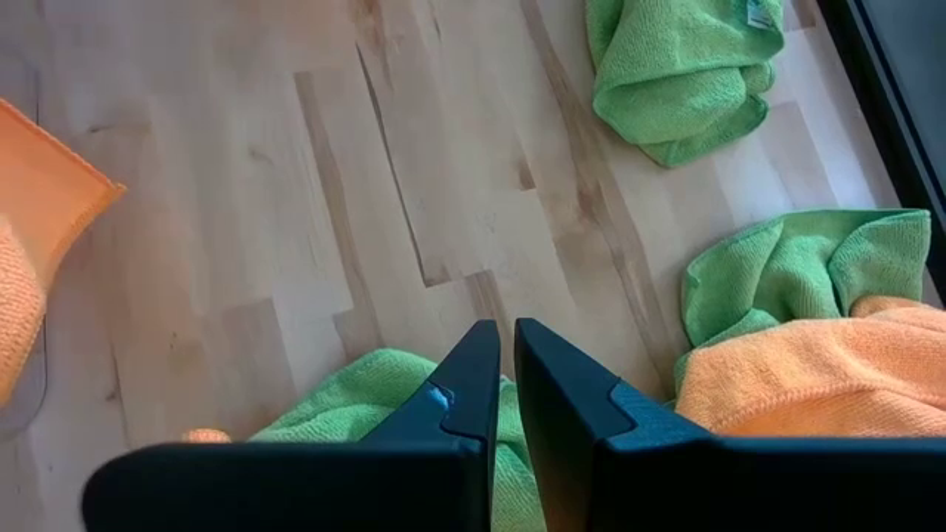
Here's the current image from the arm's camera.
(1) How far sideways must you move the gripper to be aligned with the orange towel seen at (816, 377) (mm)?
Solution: Right 170 millimetres.
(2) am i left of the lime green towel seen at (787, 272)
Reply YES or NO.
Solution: YES.
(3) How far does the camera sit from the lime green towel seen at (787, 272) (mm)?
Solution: 309 millimetres.
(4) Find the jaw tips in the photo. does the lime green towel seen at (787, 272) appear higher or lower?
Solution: Higher.
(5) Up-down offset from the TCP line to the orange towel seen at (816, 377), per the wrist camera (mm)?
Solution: Down 87 millimetres.
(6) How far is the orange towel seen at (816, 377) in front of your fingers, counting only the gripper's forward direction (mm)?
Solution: 116 millimetres.
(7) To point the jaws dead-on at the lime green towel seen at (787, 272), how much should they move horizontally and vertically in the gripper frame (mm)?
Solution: Right 195 millimetres / down 59 millimetres.
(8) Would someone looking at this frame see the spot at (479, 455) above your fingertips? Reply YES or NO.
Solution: NO.
